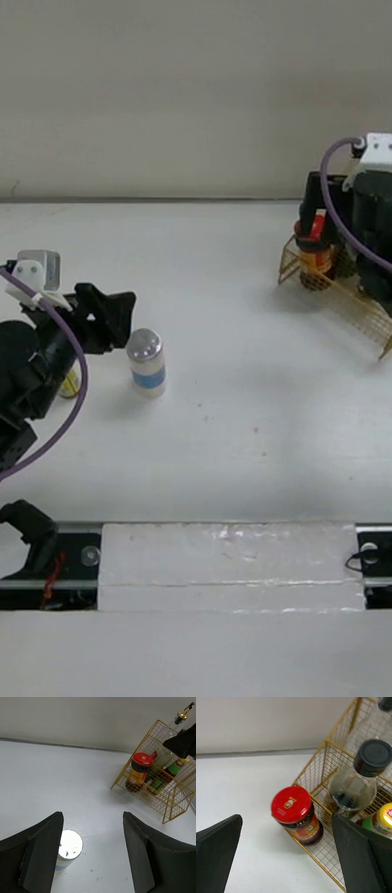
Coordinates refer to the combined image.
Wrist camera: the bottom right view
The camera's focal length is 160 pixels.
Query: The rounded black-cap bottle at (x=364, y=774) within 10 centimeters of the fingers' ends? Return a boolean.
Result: true
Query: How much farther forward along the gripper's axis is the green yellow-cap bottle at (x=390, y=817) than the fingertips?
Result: about 1.4 centimeters
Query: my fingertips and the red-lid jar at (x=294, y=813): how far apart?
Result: about 8.8 centimeters
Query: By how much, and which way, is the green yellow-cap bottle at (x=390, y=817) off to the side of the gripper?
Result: 11.5 centimeters to the right
